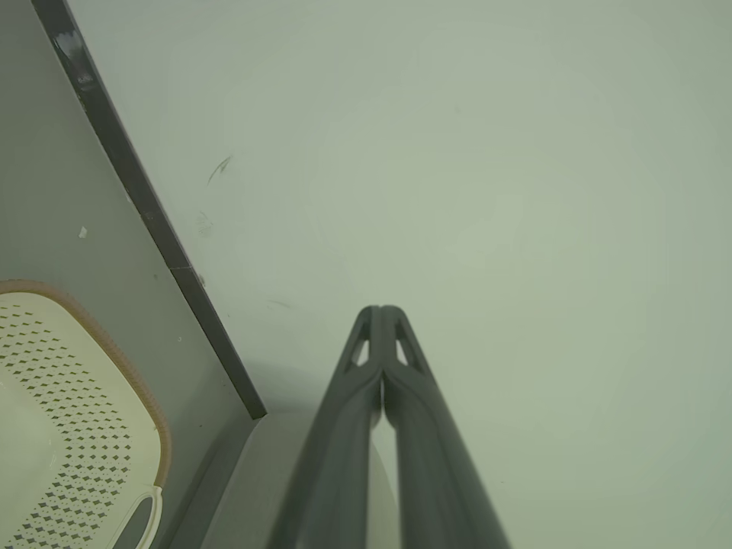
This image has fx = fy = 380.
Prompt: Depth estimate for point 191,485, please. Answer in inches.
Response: Maybe 26.4 in.

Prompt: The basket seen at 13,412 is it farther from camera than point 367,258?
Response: No

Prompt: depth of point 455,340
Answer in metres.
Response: 0.666 m from the camera.

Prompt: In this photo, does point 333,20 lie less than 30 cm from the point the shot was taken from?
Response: No

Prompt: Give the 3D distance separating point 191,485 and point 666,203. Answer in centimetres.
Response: Around 88.2 cm.

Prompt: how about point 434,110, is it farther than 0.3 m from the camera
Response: Yes

